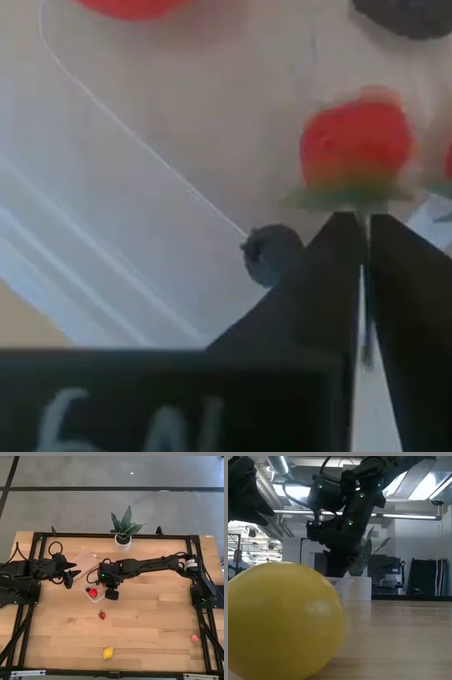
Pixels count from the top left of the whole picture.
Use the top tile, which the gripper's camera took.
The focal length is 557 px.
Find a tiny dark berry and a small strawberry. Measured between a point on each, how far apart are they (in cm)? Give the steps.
Tiny dark berry: pixel (270, 253), depth ≈ 12.9 cm
Small strawberry: pixel (354, 142), depth ≈ 12.4 cm
Gap across the image ≈ 3.2 cm
Depth gap = 12.9 - 12.4 = 0.5 cm
Distance = √(gap across the image² + depth gap²) = √(3.2² + 0.5²) = 3.2 cm
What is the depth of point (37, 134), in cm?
14.1
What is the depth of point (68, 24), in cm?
13.9
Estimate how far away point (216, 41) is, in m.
0.139
